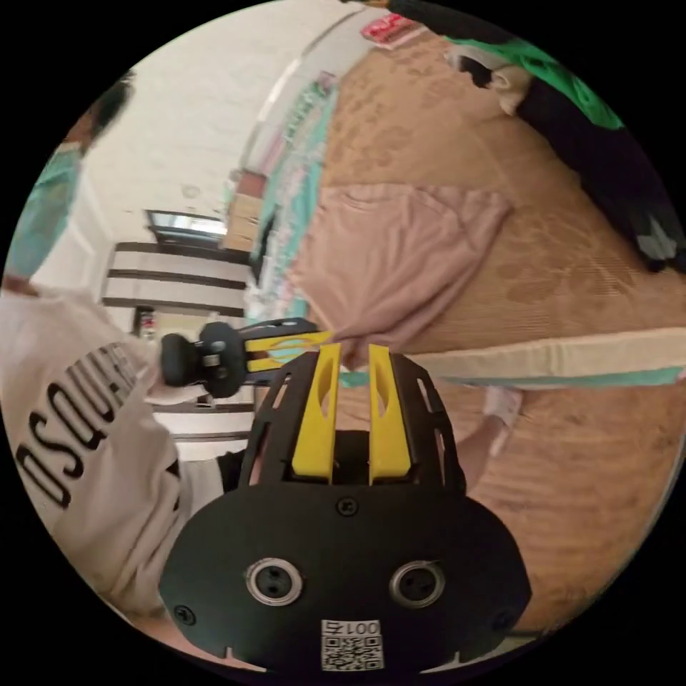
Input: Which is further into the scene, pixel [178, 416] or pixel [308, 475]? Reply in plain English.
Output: Ranking pixel [178, 416] and pixel [308, 475] by depth, the farther comes out as pixel [178, 416].
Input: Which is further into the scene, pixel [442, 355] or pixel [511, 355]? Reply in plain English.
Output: Ranking pixel [442, 355] and pixel [511, 355] by depth, the farther comes out as pixel [442, 355].
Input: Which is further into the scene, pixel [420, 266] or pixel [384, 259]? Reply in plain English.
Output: Ranking pixel [420, 266] and pixel [384, 259] by depth, the farther comes out as pixel [384, 259].
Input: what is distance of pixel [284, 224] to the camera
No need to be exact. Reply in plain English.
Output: Pixel [284, 224] lies at roughly 92cm from the camera.
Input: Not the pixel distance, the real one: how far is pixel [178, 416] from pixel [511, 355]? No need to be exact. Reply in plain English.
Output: The distance of pixel [178, 416] from pixel [511, 355] is about 446cm.
